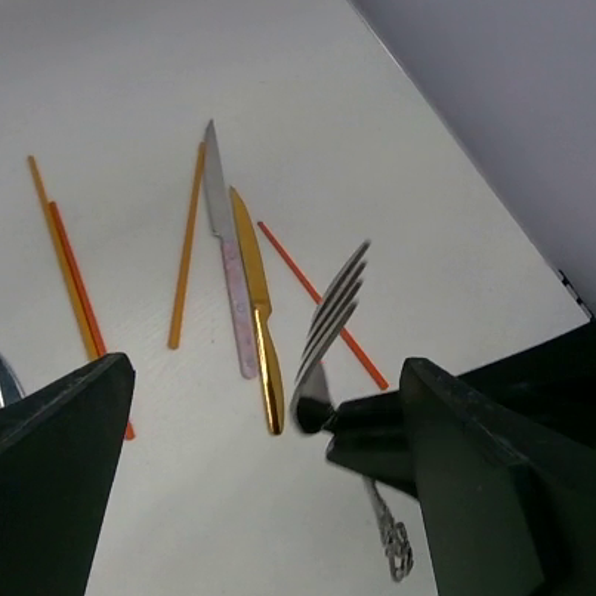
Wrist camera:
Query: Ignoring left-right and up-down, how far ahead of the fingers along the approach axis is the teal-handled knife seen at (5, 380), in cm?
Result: ~12.2 centimetres.
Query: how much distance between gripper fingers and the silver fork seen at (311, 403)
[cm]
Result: ~2.6 centimetres.
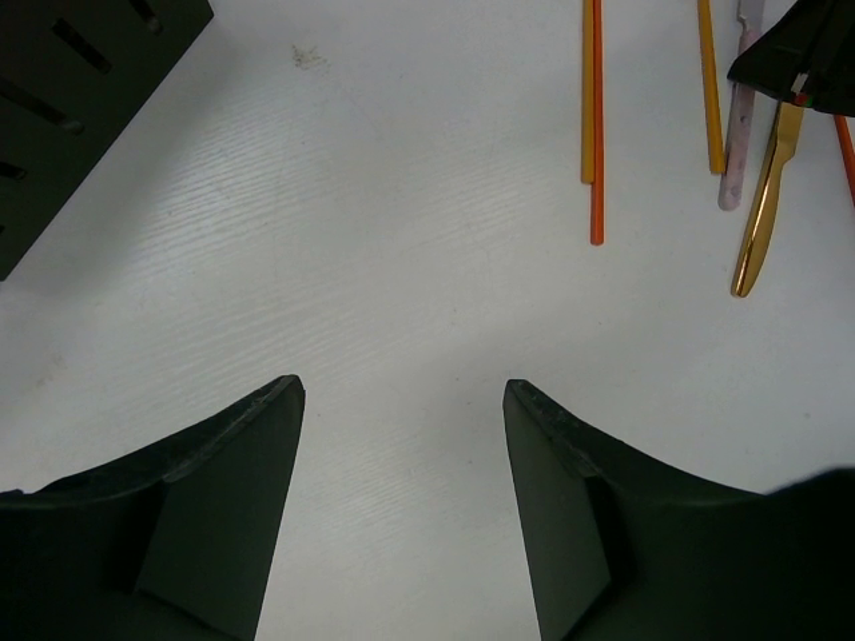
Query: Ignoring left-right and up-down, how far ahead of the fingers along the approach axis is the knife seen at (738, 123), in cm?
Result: ~24.4 centimetres.
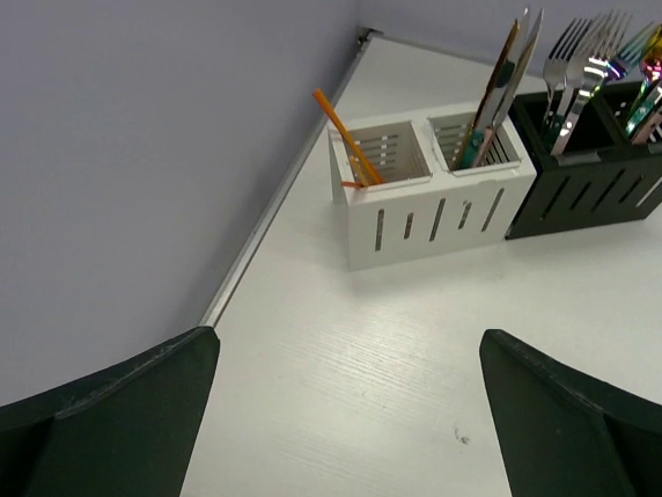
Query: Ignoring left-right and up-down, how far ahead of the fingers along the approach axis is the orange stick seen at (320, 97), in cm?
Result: ~32.0 centimetres.
